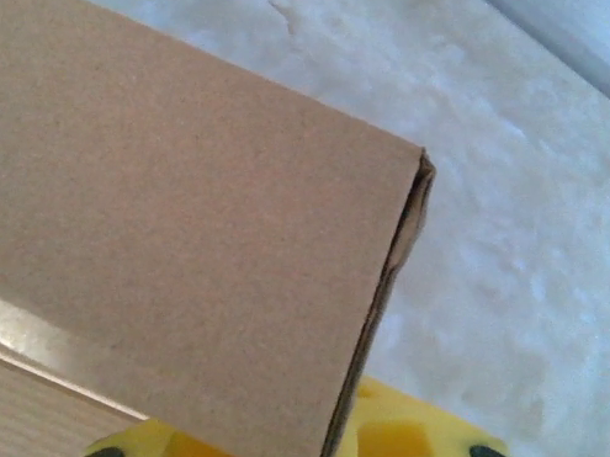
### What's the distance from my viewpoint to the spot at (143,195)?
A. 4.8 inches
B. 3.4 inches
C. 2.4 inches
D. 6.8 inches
C. 2.4 inches

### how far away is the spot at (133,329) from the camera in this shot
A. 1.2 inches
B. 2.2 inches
B. 2.2 inches

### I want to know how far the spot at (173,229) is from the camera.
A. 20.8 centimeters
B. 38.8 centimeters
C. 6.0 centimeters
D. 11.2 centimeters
C. 6.0 centimeters

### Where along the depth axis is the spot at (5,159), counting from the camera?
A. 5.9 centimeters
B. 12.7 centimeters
A. 5.9 centimeters

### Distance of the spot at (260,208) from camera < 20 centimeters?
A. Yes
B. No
A. Yes

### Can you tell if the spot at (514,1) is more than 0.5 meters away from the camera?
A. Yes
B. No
B. No

